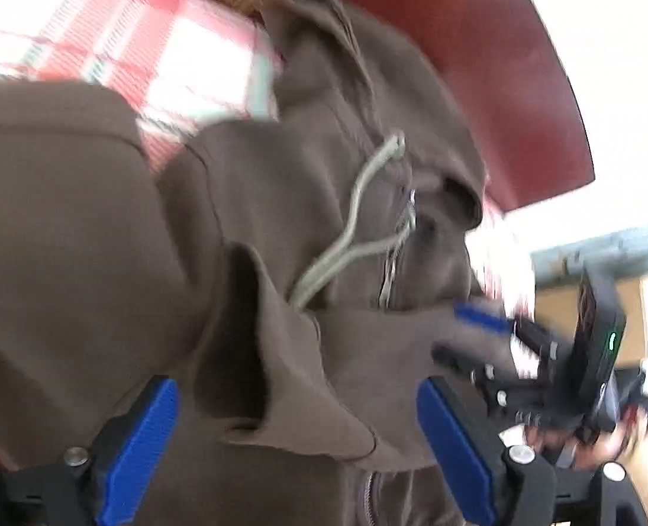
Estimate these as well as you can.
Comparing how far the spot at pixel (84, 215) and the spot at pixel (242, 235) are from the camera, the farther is the spot at pixel (242, 235).
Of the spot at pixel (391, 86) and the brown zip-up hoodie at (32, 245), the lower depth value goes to the brown zip-up hoodie at (32, 245).
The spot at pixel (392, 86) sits 0.346 m from the camera.
